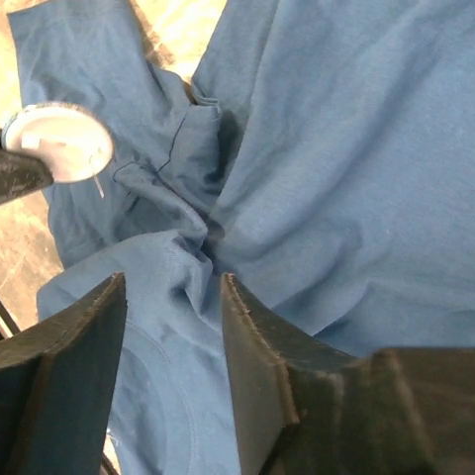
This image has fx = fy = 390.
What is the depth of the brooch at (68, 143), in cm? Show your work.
Real size: about 4.1 cm
Edge pixels: (7, 123), (111, 158)
Apparent size = sqrt((111 - 7)^2 + (158 - 123)^2) = 110 px
Depth = focal length * real size / apparent size = 390 * 4.1 / 110 = 14.5 cm
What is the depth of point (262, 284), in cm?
20.5
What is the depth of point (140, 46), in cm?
25.8
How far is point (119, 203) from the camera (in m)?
0.28
